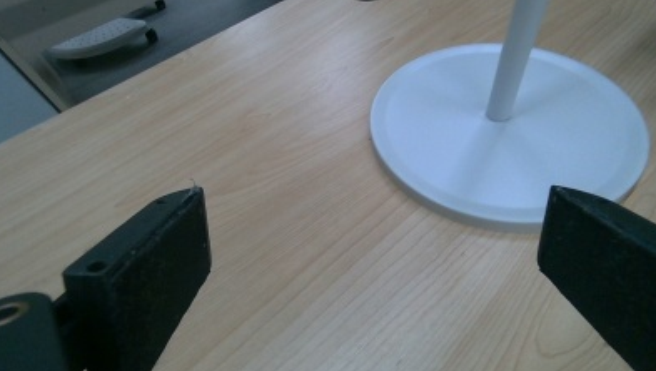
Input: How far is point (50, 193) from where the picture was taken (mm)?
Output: roughly 329 millimeters
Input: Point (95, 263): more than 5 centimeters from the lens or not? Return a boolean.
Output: true
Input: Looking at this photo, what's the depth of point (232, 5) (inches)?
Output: roughly 72.8 inches
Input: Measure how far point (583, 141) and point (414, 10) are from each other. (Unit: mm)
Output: roughly 259 millimeters
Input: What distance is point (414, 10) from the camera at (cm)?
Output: roughly 43.4 centimeters
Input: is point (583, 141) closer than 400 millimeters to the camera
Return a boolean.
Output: true
